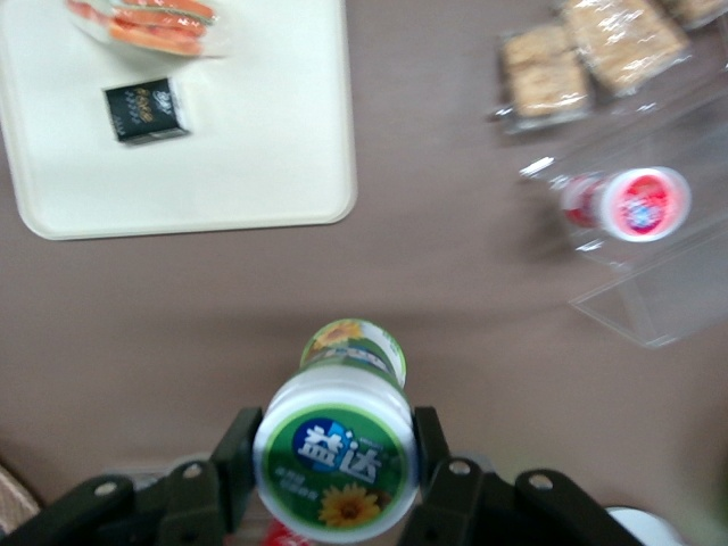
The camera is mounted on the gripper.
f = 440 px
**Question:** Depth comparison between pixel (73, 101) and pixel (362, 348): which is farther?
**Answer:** pixel (73, 101)

